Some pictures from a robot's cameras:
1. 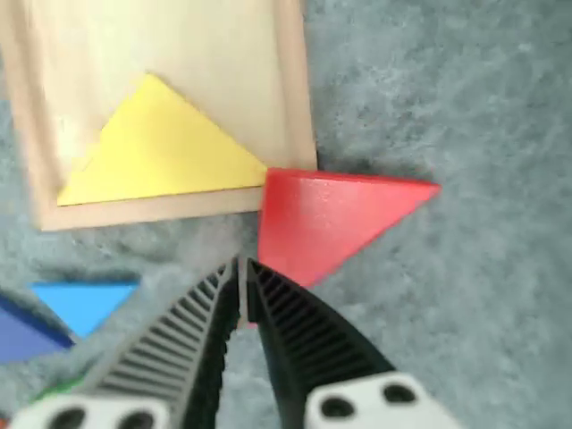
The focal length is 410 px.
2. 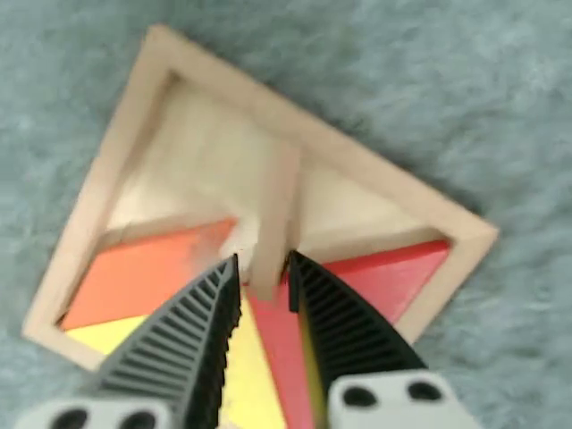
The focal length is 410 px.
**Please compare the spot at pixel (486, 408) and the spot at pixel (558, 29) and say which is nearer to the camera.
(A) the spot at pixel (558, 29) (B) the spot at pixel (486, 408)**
(A)

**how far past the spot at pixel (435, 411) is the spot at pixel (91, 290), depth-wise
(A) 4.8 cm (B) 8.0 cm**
(B)

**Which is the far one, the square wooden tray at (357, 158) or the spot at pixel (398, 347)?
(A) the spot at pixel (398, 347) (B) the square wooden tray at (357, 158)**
(B)

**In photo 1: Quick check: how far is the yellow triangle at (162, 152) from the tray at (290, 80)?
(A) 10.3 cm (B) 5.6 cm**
(B)

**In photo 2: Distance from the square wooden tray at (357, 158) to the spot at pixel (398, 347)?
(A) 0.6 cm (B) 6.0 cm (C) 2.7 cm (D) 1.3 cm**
(B)

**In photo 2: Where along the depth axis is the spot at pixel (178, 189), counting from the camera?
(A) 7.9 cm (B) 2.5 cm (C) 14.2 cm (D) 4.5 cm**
(C)

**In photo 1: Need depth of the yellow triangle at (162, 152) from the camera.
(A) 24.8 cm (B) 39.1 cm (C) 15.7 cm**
(C)

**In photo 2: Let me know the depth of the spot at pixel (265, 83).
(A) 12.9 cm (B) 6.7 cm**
(A)

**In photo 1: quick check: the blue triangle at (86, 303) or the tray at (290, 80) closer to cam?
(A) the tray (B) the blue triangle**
(A)

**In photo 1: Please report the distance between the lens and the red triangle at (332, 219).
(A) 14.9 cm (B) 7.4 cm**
(A)

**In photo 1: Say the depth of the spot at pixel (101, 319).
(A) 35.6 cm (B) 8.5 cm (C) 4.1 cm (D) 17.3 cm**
(D)

